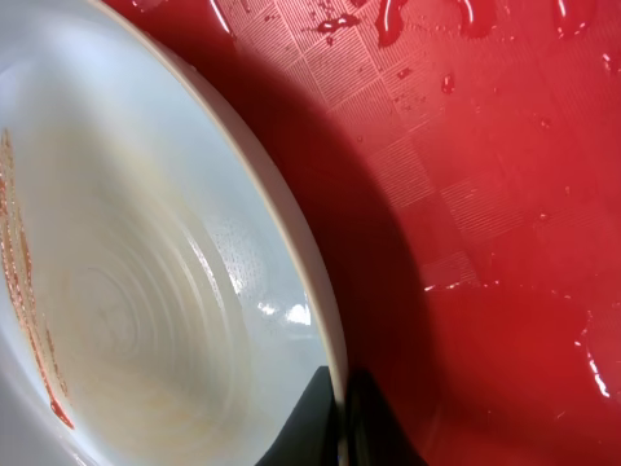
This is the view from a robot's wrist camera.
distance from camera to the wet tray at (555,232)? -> 72 millimeters
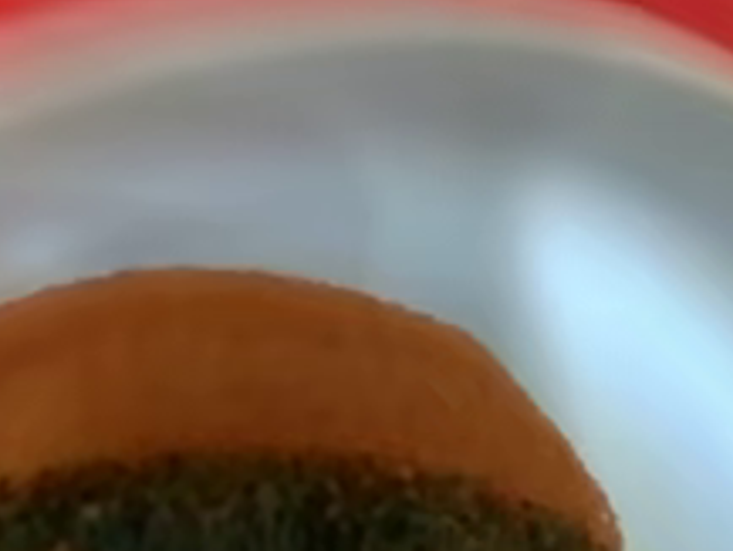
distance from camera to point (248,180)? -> 92 millimeters
